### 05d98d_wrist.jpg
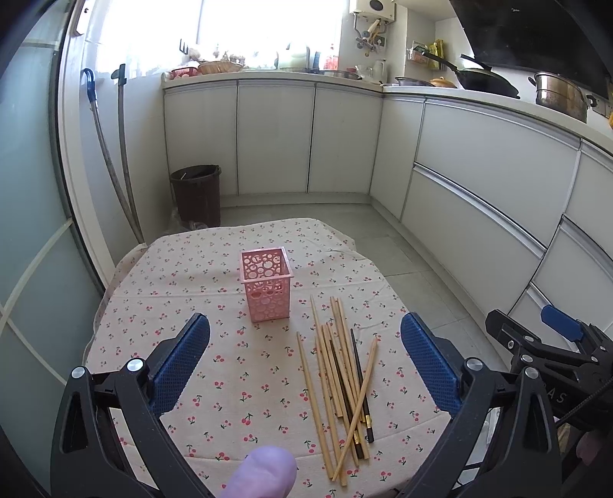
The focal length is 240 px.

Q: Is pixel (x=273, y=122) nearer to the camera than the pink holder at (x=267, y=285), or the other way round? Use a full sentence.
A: In this photo, of the pink holder at (x=267, y=285) and pixel (x=273, y=122), the one closer to the camera is the pink holder at (x=267, y=285).
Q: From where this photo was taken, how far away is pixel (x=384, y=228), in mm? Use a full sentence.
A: The scene depth at pixel (x=384, y=228) is 1271 millimetres.
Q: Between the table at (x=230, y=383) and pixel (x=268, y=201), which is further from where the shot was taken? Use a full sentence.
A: Between pixel (x=268, y=201) and the table at (x=230, y=383), the more distant from the lens is pixel (x=268, y=201).
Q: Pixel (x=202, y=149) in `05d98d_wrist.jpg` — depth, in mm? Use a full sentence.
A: Relative to the camera, pixel (x=202, y=149) in `05d98d_wrist.jpg` sits at a depth of 1089 millimetres.
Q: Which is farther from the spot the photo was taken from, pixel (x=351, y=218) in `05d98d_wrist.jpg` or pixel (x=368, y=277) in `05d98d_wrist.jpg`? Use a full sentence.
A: Depth comparison of pixel (x=351, y=218) in `05d98d_wrist.jpg` and pixel (x=368, y=277) in `05d98d_wrist.jpg`: the farther is pixel (x=351, y=218) in `05d98d_wrist.jpg`.
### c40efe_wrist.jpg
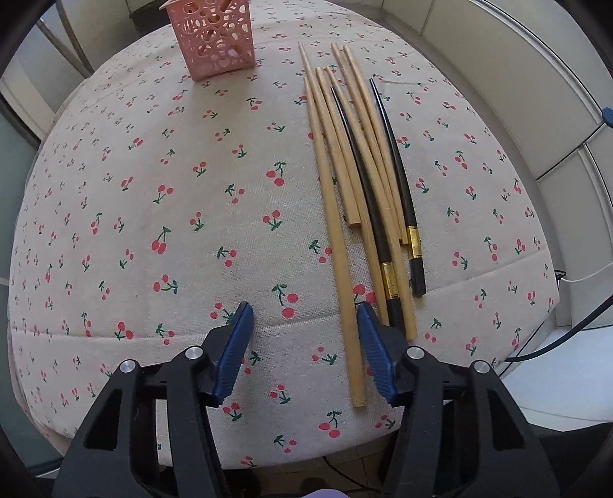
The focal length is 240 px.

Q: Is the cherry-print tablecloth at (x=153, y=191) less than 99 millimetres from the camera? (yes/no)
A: no
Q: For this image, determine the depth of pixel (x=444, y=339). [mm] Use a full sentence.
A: Looking through the camera, pixel (x=444, y=339) is about 120 millimetres away.
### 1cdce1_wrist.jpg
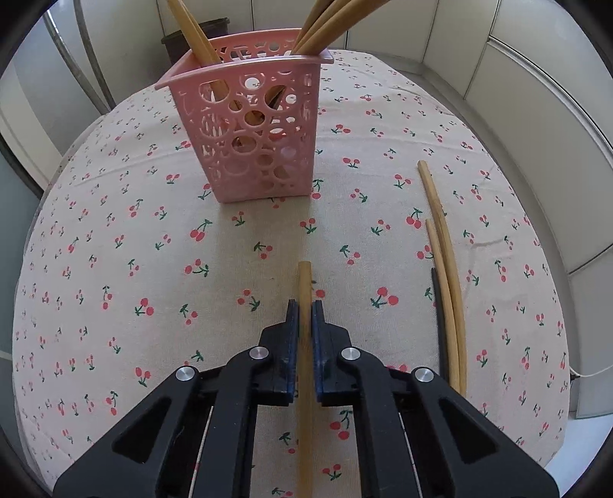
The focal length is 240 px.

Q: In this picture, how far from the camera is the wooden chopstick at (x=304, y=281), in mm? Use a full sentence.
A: The distance from the camera to the wooden chopstick at (x=304, y=281) comes out to 136 millimetres.
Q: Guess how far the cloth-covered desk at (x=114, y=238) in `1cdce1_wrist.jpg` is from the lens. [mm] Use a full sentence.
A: The cloth-covered desk at (x=114, y=238) in `1cdce1_wrist.jpg` appears at a camera distance of 147 millimetres.
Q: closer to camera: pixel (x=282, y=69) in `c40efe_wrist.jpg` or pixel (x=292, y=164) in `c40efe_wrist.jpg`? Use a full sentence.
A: Pixel (x=282, y=69) in `c40efe_wrist.jpg` and pixel (x=292, y=164) in `c40efe_wrist.jpg` differ in depth, and the closer of them is pixel (x=292, y=164) in `c40efe_wrist.jpg`.
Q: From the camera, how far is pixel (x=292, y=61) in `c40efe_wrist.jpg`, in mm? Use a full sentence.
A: Pixel (x=292, y=61) in `c40efe_wrist.jpg` lies at roughly 185 millimetres from the camera.
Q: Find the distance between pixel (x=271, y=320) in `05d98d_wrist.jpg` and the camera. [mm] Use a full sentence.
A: The distance between the lens and pixel (x=271, y=320) in `05d98d_wrist.jpg` is 394 millimetres.
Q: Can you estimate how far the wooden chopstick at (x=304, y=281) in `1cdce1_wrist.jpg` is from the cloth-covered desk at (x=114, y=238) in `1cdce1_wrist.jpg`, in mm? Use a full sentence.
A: The real-world distance between the cloth-covered desk at (x=114, y=238) in `1cdce1_wrist.jpg` and the wooden chopstick at (x=304, y=281) in `1cdce1_wrist.jpg` is approximately 159 millimetres.
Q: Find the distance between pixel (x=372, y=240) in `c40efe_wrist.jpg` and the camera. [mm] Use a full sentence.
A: The distance from the camera to pixel (x=372, y=240) in `c40efe_wrist.jpg` comes out to 130 millimetres.
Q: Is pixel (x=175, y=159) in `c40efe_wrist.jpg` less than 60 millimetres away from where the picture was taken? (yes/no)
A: no
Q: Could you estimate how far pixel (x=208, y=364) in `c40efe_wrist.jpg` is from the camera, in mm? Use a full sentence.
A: Relative to the camera, pixel (x=208, y=364) in `c40efe_wrist.jpg` sits at a depth of 72 millimetres.
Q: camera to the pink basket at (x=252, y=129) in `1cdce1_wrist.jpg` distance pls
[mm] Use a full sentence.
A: The pink basket at (x=252, y=129) in `1cdce1_wrist.jpg` is at a depth of 105 millimetres.
